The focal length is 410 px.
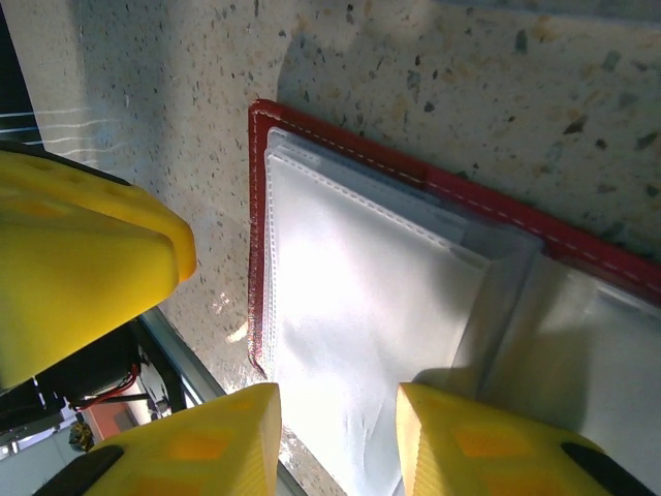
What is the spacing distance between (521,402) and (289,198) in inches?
2.75

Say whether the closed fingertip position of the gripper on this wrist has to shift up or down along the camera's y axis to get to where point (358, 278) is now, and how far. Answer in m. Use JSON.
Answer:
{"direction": "up", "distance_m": 0.029}

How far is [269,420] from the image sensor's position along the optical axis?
79 mm

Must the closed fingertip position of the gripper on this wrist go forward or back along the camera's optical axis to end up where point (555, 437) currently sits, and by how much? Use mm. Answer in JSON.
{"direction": "back", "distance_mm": 29}

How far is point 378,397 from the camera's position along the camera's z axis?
102 millimetres

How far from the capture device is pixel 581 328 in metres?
0.06

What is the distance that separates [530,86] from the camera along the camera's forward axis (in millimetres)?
62

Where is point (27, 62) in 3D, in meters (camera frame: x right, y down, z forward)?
(-0.291, -0.181, 0.383)

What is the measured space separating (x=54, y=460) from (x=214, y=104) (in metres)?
4.51

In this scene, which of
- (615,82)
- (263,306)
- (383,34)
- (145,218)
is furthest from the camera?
(263,306)

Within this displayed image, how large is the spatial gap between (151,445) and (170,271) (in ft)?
0.15

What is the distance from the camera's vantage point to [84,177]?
0.12 metres

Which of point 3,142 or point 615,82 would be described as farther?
point 3,142

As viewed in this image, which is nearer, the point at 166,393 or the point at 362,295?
the point at 362,295

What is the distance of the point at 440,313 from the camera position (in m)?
0.08

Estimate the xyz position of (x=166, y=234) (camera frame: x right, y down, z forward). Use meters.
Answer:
(-0.045, -0.005, 0.110)

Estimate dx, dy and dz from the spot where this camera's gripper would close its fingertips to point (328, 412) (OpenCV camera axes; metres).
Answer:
(-0.002, 0.015, 0.031)

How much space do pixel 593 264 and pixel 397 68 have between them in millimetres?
50

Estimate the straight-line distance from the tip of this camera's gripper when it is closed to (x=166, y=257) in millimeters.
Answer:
53

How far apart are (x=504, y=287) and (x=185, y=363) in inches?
10.07

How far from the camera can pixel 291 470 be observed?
0.610 ft

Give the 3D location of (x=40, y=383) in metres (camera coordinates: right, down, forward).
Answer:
(-0.226, 0.102, 0.311)

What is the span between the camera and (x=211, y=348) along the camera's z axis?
0.727 feet

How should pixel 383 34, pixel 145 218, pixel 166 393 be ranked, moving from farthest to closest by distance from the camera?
pixel 166 393 > pixel 145 218 > pixel 383 34

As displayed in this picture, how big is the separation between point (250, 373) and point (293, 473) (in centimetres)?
5.1

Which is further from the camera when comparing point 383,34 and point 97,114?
point 97,114

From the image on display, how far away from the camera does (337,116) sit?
0.10m
